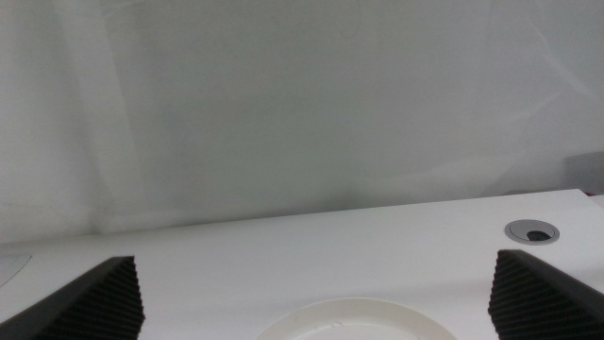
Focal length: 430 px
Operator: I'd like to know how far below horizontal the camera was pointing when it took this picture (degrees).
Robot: 20°.
